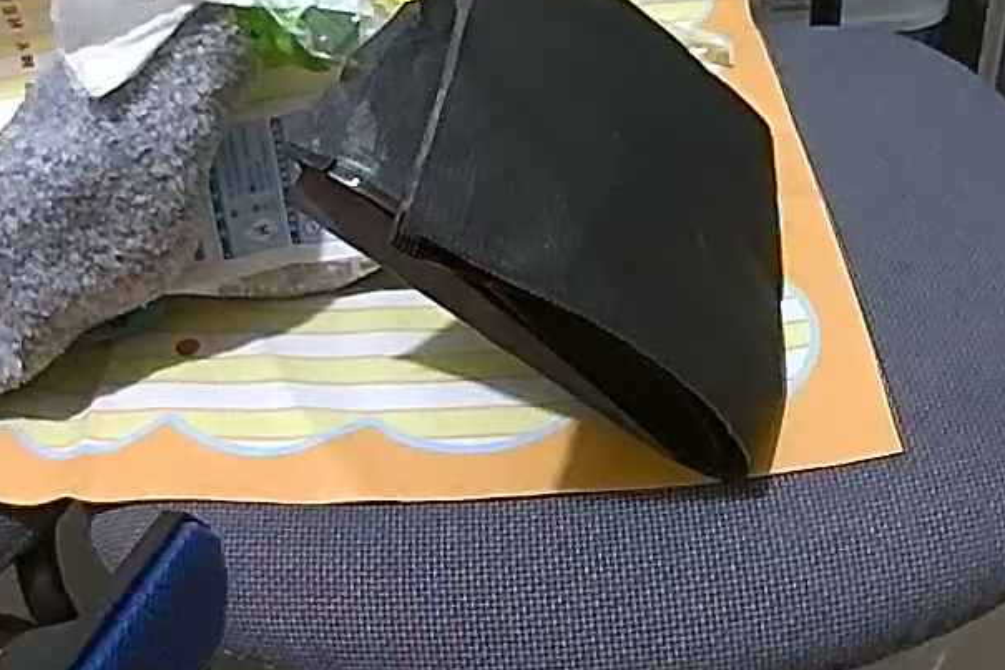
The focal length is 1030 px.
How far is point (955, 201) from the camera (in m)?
0.42
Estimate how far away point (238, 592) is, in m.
0.30
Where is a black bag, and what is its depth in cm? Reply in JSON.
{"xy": [525, 143], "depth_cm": 29.3}
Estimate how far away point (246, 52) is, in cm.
33.6
